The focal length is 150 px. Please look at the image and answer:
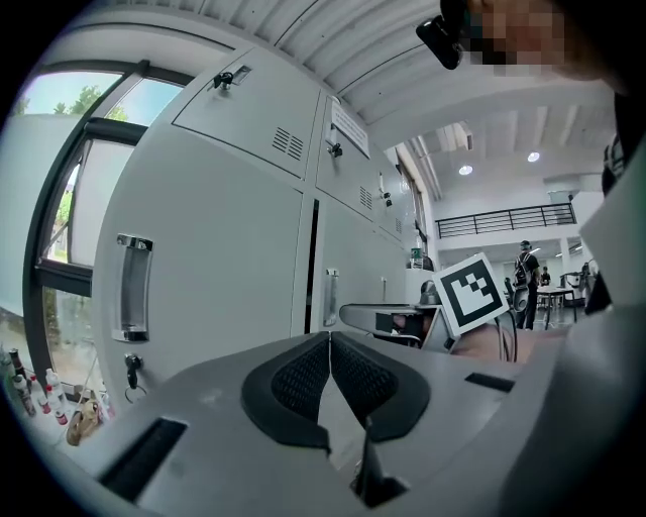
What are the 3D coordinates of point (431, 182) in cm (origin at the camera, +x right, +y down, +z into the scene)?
(396.9, -287.4, 473.4)

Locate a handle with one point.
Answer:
[133,286]

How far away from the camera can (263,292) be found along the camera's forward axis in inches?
8.50

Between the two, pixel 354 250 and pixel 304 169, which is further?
pixel 354 250

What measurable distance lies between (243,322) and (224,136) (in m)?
0.29

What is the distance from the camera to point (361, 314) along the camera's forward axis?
185mm

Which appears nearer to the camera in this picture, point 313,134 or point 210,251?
point 210,251

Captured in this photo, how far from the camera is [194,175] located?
14.3cm

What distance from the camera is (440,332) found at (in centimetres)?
11.8

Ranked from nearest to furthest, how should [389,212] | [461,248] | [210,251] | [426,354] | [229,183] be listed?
[426,354], [210,251], [229,183], [389,212], [461,248]

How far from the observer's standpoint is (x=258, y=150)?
0.736 feet

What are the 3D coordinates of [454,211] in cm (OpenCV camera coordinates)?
(485.1, -177.3, 462.8)

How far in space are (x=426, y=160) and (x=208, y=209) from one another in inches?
231.22

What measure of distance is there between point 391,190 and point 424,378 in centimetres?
75.1

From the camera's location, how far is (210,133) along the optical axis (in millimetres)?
164

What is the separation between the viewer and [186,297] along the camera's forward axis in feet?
0.44

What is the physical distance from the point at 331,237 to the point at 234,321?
243 millimetres

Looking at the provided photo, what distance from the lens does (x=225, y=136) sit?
0.597 ft
